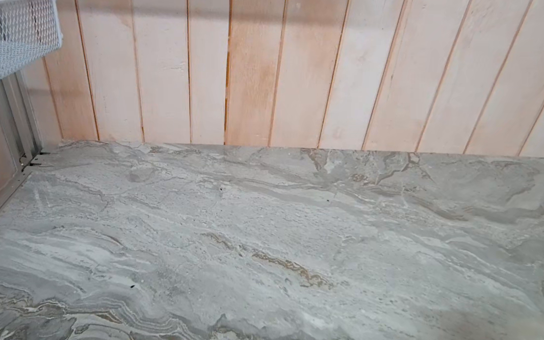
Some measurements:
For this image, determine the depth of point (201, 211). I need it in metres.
Roughly 0.333 m

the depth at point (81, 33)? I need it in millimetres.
Roughly 369 mm

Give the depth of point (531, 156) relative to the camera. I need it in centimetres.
Roughly 54.6 cm

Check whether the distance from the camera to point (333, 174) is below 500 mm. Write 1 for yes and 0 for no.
1

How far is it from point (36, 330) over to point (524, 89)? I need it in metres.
Roughly 0.592 m

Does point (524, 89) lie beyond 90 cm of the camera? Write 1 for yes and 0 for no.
0

